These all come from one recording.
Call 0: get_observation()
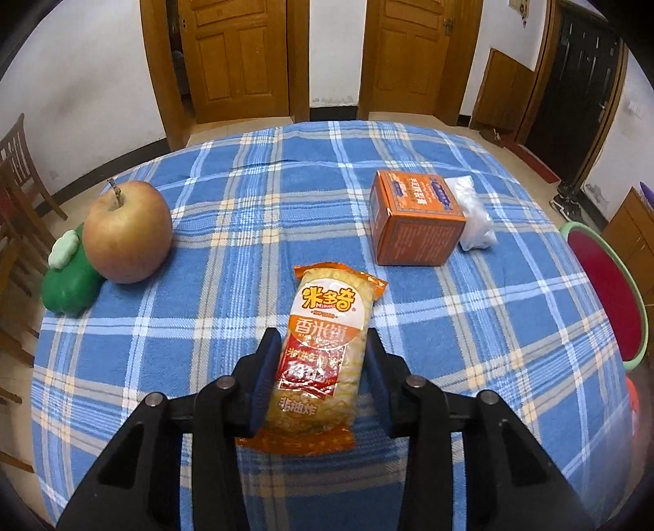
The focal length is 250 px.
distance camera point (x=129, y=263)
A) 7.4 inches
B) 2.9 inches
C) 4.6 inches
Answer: C
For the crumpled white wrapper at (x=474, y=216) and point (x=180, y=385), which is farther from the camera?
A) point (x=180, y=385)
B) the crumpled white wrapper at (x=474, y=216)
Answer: B
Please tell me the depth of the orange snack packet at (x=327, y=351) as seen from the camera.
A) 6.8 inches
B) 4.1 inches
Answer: B
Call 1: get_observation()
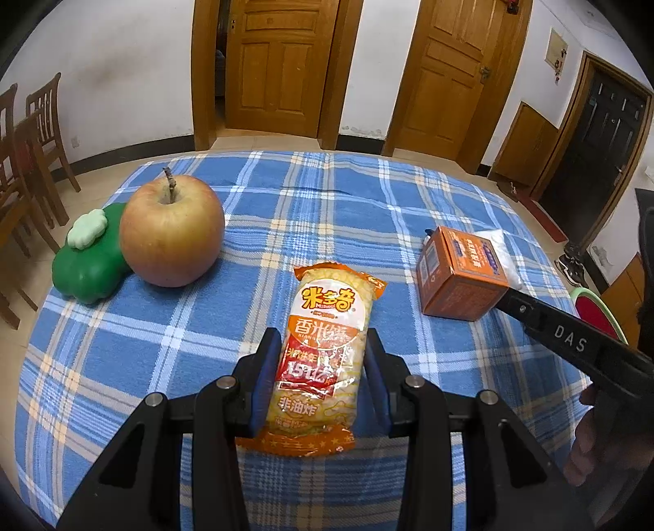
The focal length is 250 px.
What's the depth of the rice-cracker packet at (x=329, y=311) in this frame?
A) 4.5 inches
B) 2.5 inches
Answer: A
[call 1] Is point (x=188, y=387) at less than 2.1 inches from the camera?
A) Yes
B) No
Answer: B
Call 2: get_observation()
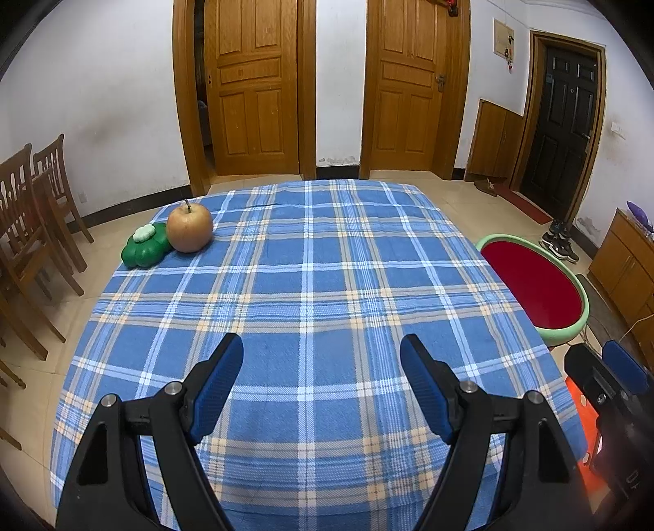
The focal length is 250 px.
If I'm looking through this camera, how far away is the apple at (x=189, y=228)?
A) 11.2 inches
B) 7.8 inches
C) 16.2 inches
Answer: A
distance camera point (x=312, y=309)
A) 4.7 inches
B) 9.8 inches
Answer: B
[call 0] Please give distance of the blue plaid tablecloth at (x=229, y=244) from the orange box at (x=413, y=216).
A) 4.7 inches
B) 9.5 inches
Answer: A
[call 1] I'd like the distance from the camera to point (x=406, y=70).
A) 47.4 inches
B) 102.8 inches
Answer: A
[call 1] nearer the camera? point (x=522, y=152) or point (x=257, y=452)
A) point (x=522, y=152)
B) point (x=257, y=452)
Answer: B
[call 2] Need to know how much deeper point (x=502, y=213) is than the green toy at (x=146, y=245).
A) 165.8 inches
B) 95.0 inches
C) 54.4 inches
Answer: C
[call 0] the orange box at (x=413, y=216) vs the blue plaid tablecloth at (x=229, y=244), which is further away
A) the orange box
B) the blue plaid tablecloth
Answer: B
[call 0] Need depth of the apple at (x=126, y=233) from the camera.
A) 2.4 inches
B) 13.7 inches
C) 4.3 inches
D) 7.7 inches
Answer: C
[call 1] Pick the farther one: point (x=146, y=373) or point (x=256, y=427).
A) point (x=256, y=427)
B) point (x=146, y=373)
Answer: B
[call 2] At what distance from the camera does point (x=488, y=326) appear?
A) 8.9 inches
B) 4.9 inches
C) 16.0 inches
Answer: A
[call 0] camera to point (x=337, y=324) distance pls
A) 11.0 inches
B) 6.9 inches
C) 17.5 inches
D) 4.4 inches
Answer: D
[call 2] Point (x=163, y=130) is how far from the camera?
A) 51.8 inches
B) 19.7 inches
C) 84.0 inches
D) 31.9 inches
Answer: A
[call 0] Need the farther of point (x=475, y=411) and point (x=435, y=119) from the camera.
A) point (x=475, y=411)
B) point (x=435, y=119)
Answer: B
